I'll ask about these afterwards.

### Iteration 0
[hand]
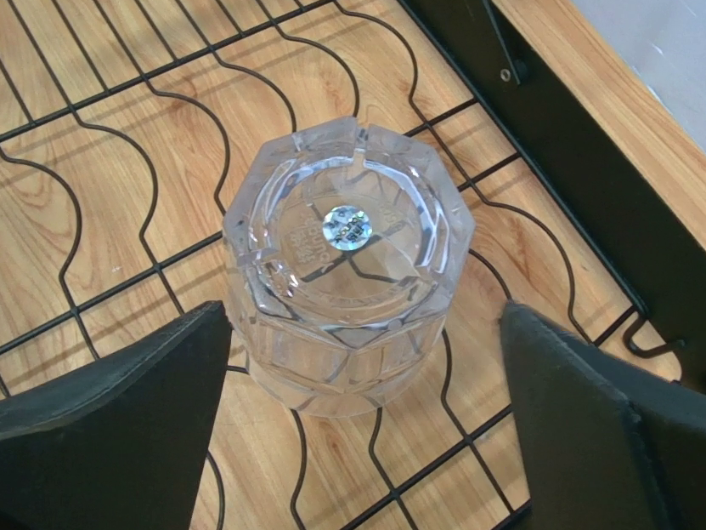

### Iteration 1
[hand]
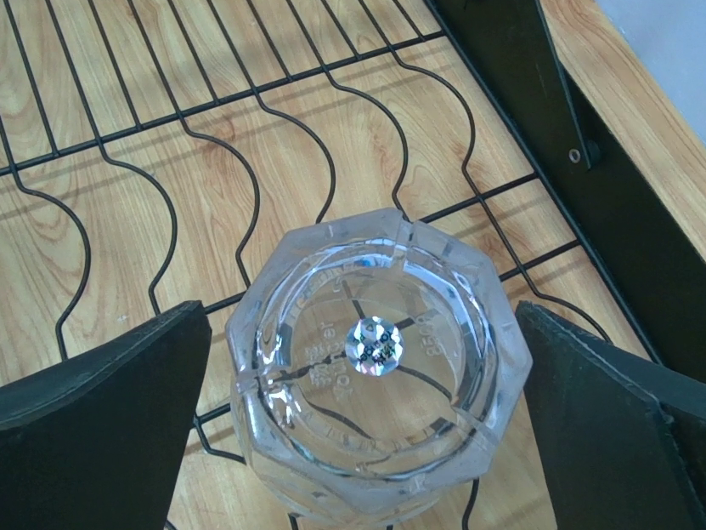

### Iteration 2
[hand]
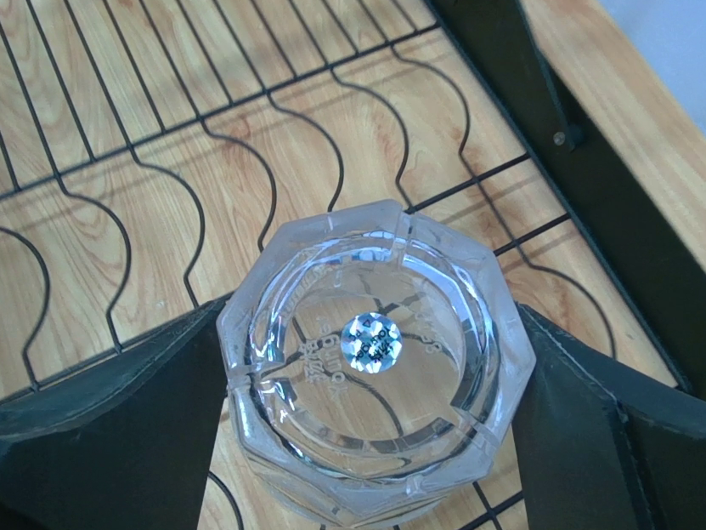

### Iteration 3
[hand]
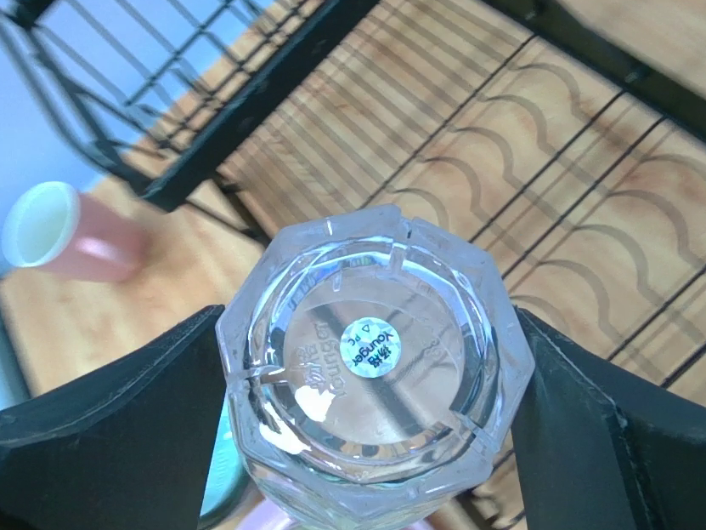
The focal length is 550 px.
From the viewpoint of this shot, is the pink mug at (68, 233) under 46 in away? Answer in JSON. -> {"estimate": true}
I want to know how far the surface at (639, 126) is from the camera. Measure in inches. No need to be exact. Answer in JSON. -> {"estimate_in": 15}
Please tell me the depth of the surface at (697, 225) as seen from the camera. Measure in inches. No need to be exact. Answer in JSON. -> {"estimate_in": 14}
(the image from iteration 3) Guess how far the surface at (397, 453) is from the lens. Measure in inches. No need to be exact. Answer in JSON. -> {"estimate_in": 4}
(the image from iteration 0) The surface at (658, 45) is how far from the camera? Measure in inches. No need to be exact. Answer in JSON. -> {"estimate_in": 12}
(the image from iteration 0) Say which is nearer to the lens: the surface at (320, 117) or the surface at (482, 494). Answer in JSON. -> {"estimate": "surface at (482, 494)"}
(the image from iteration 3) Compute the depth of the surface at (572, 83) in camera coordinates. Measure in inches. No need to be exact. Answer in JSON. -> {"estimate_in": 17}
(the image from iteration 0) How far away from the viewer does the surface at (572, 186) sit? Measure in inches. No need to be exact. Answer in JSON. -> {"estimate_in": 10}
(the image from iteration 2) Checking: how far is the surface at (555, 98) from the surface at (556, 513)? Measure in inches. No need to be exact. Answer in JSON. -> {"estimate_in": 7}
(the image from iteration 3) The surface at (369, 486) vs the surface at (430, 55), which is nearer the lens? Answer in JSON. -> {"estimate": "surface at (369, 486)"}
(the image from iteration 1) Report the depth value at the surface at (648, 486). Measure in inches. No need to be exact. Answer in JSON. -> {"estimate_in": 3}
